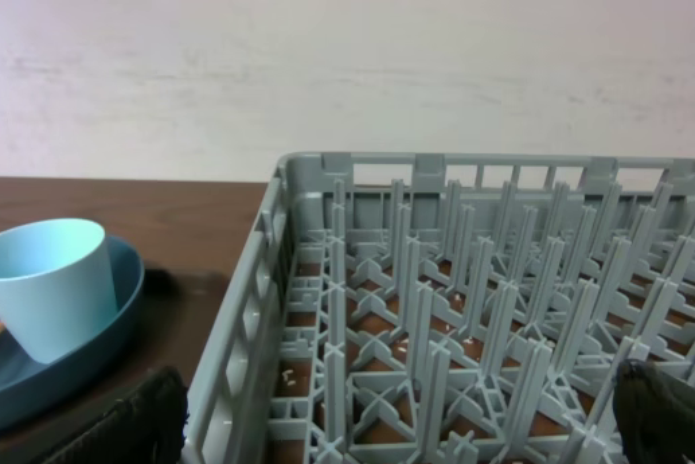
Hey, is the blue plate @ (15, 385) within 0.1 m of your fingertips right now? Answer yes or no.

No

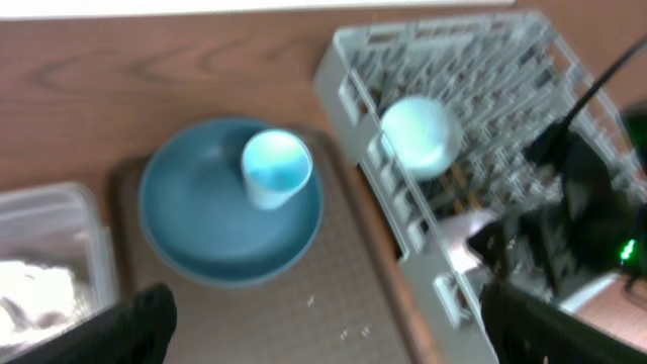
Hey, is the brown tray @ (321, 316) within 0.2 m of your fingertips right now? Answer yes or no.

No

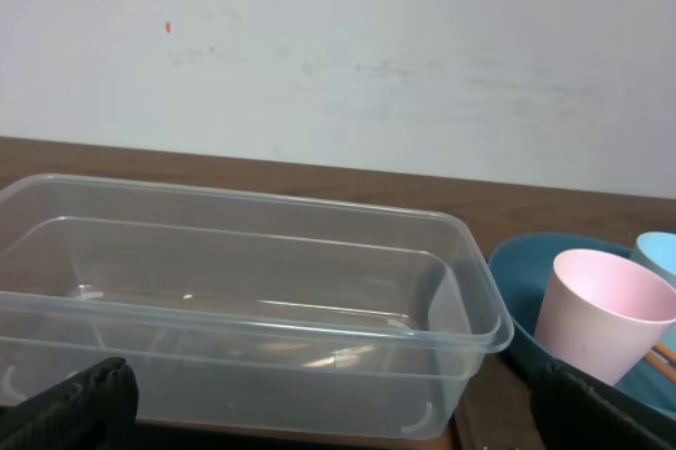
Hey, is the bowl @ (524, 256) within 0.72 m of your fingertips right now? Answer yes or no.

Yes

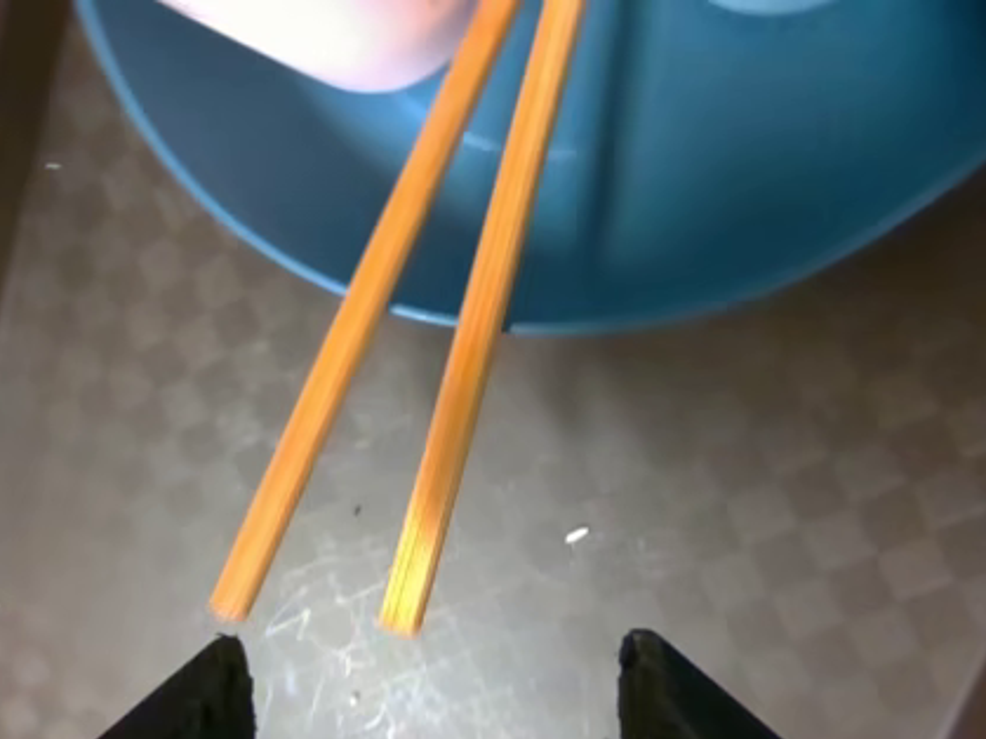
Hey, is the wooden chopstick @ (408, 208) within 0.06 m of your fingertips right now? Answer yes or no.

No

